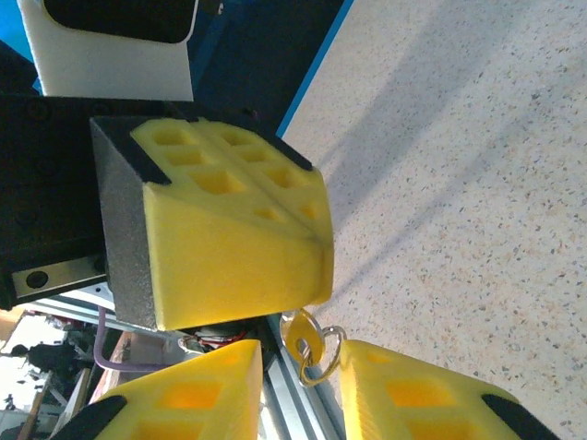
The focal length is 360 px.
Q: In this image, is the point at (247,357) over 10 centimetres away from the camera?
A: No
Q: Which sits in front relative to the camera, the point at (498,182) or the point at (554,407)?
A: The point at (554,407)
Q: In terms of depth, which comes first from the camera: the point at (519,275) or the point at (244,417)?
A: The point at (244,417)
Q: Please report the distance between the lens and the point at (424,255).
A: ~28.4 centimetres
